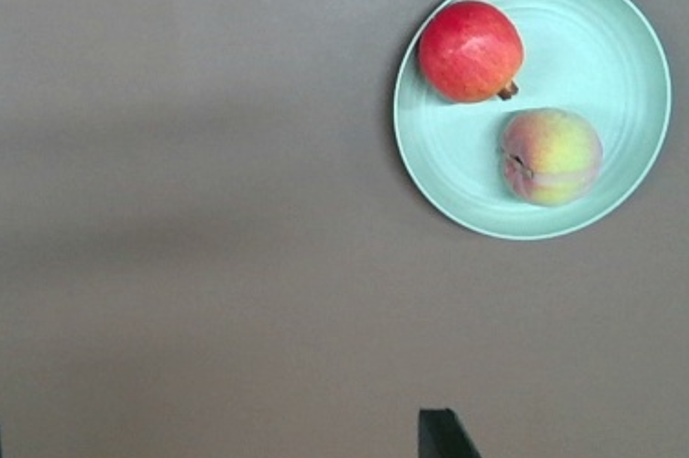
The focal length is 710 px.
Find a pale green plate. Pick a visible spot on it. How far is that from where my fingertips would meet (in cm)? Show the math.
Where the fingertips would meet: pixel (210, 422), depth: about 16.4 cm
Pale green plate: pixel (596, 65), depth: about 58.6 cm
Forward = object depth - fingertip depth = 58.6 - 16.4 = 42.2 cm
Right of the fingertips: about 29.3 cm
Down from the fingertips: about -14.2 cm
Total distance = sqrt(forward^2 + right^2 + down^2) = sqrt(42.2^2 + 29.3^2 + (-14.2)^2) = 53.3 cm
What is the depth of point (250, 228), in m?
0.63
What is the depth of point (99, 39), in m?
0.61
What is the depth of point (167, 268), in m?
0.64
